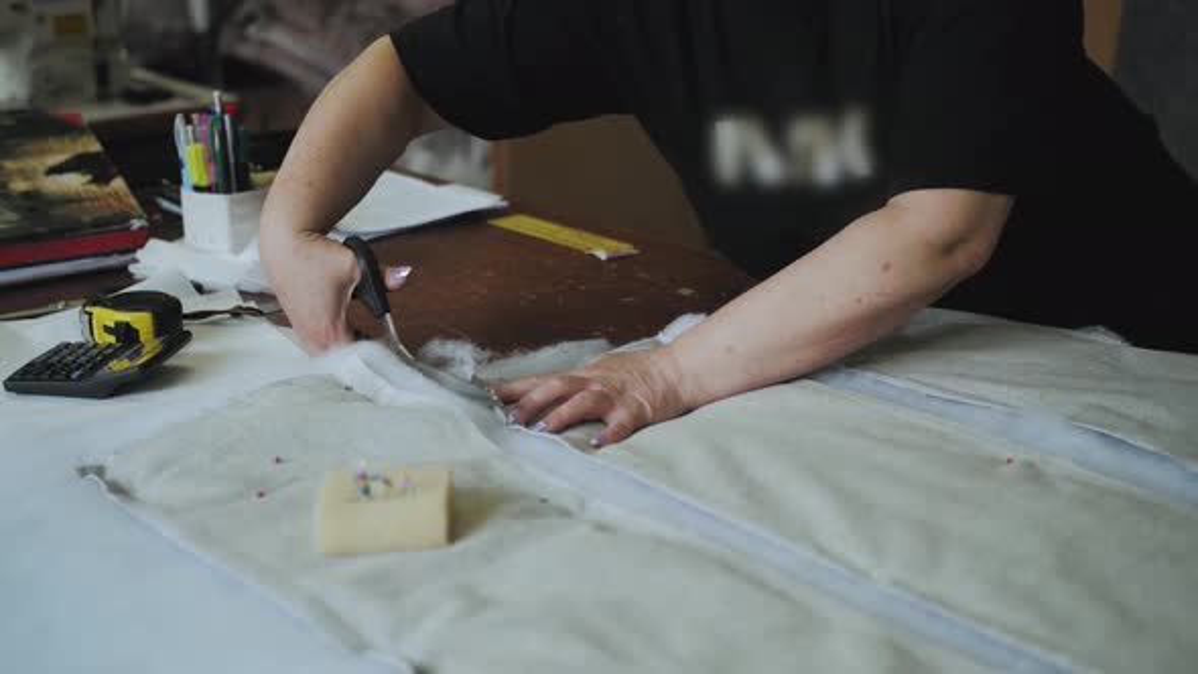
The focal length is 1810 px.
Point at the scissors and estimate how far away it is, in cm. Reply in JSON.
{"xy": [388, 321], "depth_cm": 181.8}
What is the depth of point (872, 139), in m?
1.846
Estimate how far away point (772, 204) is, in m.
1.955
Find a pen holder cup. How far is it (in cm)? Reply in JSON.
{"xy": [222, 220], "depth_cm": 216.8}
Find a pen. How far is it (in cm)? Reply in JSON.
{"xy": [230, 151], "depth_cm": 215.0}
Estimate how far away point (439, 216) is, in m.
2.374
